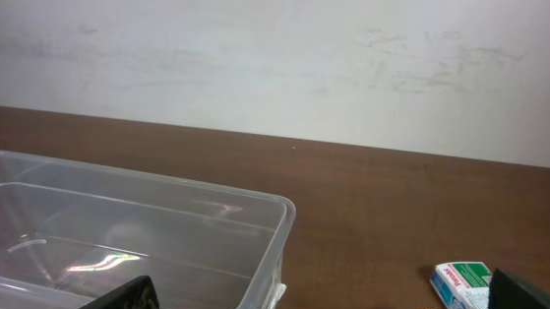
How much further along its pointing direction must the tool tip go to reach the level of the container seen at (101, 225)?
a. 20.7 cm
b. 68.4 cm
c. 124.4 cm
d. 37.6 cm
a
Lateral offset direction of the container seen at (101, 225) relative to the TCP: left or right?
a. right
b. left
b
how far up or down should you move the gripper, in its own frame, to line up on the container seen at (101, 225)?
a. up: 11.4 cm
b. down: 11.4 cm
b
